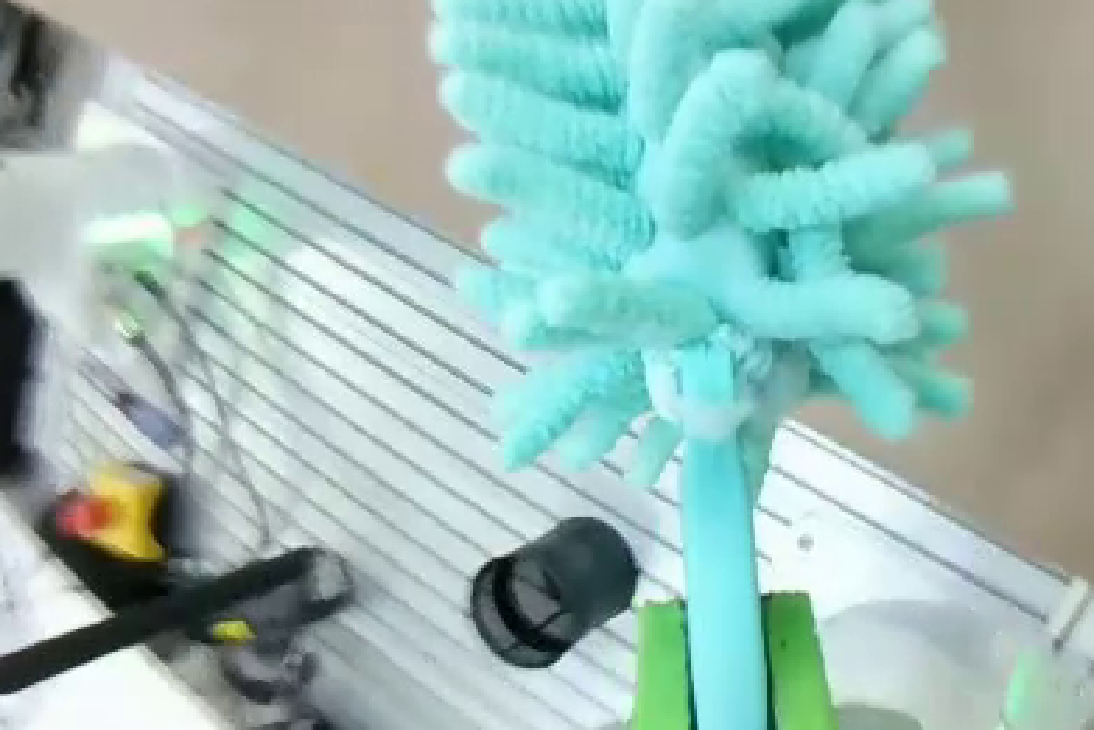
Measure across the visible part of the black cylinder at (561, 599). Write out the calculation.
True size ≈ 6.2 cm
Opposite edges: (523, 550), (586, 632)
Size in the image = √((586 − 523)² + (632 − 550)²) = 103 px
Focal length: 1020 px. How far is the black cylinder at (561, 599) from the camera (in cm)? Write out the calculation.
Depth = focal length × true size / size in the image = 1020 × 6.2 / 103 = 61.4 cm
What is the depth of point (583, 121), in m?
0.119
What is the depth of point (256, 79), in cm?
62.1
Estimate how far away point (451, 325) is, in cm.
65.4
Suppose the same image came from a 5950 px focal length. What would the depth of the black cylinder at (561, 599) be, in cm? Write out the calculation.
Depth = focal length × true size / size in the image = 5950 × 6.2 / 103 = 358.2 cm
